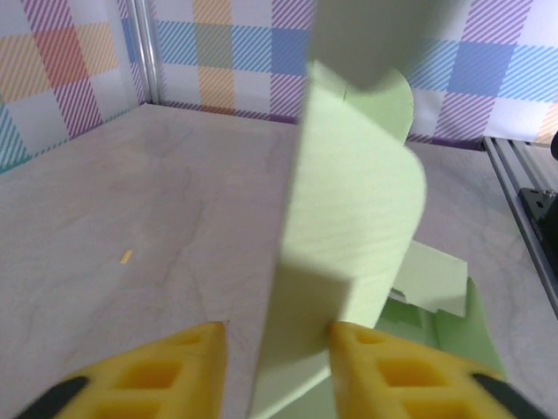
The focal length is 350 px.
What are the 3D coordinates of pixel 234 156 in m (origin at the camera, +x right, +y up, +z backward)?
(-0.074, 0.087, -0.568)

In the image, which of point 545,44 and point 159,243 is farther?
point 545,44

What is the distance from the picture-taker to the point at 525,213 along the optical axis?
453 mm

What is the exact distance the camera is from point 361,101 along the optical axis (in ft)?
0.550

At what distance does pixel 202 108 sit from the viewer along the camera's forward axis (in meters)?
0.834

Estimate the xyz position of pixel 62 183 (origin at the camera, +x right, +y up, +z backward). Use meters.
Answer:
(-0.308, 0.038, -0.483)

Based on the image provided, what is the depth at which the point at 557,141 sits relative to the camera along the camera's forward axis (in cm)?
37.5

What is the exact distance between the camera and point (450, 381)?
62 mm

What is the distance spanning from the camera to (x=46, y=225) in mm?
403

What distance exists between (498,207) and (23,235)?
59.2cm

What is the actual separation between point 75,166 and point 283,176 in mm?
320

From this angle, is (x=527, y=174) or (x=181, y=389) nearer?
(x=181, y=389)

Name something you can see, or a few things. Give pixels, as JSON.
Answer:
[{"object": "paper box", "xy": [349, 219]}]

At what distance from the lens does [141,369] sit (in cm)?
7.0

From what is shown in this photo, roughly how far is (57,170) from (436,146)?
2.073 feet

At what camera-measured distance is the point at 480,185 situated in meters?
0.514

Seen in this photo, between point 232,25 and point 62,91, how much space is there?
35.3 centimetres

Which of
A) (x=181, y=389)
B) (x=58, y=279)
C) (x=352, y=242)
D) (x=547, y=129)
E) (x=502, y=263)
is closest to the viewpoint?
(x=181, y=389)
